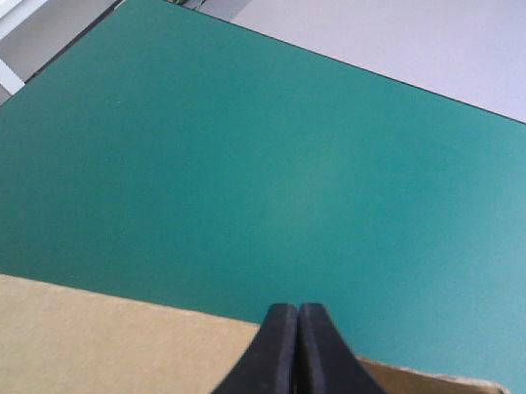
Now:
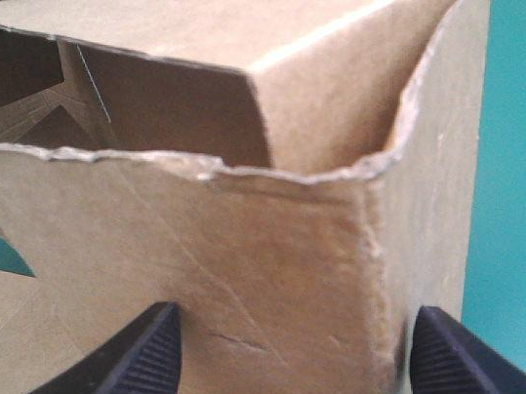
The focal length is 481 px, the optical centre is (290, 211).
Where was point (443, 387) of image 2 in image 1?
on the gripper
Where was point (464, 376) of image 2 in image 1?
on the gripper
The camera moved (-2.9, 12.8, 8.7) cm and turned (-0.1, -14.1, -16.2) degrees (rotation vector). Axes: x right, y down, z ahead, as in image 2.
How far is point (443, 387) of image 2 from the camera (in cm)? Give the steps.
Match in image 1: it moves with the camera, so can't triangulate
Depth by eye ≈ 10.0 cm
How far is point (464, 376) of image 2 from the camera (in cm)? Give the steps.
Match in image 1: it moves with the camera, so can't triangulate
Depth by eye ≈ 9.1 cm
